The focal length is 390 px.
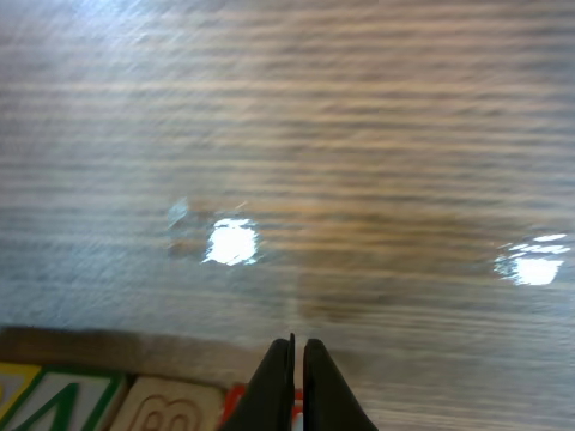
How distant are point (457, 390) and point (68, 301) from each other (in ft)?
0.384

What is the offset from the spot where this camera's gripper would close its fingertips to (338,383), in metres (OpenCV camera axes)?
(0.007, -0.005, -0.026)

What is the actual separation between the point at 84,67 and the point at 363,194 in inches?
2.49

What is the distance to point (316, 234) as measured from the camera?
9.1 cm

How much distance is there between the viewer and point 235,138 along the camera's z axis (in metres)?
0.082

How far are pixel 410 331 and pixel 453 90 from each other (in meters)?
0.063

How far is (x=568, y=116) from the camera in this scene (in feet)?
0.231

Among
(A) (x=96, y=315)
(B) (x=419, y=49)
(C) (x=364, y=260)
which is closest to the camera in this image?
(B) (x=419, y=49)

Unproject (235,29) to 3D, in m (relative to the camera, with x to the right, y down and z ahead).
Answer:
(-0.010, -0.034, 0.072)

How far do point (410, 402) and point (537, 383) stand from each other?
1.41 inches

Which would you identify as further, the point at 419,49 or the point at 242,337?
the point at 242,337

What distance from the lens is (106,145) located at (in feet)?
0.287

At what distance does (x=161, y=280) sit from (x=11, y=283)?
47 mm

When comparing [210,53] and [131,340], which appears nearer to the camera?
[210,53]

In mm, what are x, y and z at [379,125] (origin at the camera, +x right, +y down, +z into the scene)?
(18, -18, 77)

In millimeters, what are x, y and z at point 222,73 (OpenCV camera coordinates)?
(-13, -28, 76)

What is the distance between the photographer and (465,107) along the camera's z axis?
0.237 feet

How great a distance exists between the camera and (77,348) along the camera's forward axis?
126 millimetres

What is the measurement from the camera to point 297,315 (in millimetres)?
105

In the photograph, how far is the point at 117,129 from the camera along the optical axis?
8.5 centimetres

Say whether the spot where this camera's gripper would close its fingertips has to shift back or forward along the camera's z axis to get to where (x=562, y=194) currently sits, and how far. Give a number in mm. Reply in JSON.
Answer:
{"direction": "back", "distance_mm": 17}

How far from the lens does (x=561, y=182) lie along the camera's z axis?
77 mm

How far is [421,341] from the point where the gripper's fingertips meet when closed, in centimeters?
3.5

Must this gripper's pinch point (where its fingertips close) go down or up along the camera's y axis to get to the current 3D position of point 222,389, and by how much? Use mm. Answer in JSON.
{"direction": "down", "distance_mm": 22}

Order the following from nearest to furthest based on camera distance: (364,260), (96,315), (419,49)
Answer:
(419,49) < (364,260) < (96,315)

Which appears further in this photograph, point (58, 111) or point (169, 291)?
point (169, 291)
